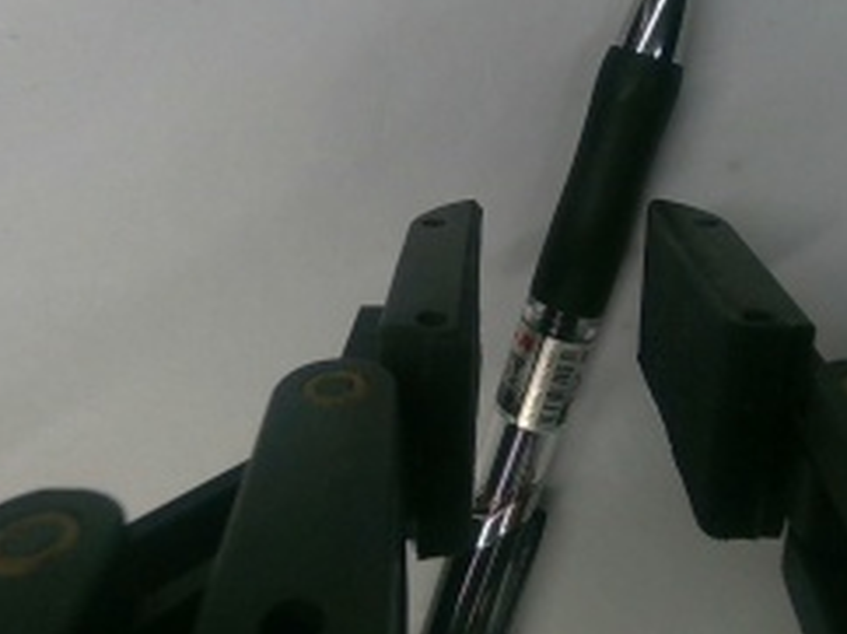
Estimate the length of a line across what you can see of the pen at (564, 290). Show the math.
Actual span: about 1.1 cm
Edge pixels: (534, 281), (605, 303)
Span in pixels = sqrt((605 - 534)^2 + (303 - 281)^2) = 74 px
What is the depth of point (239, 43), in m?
0.125
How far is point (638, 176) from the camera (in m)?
0.106
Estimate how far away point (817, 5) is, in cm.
10.3
